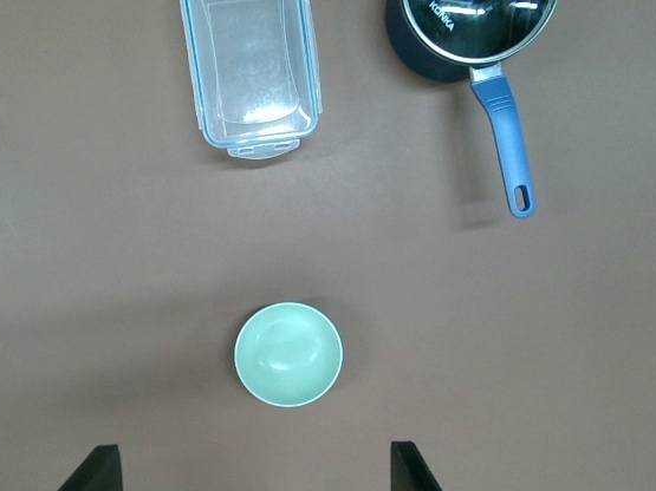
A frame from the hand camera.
**Question:** Set the gripper width for the green bowl: how wide is it?
**Answer:** The width across the green bowl works out to 135 millimeters.

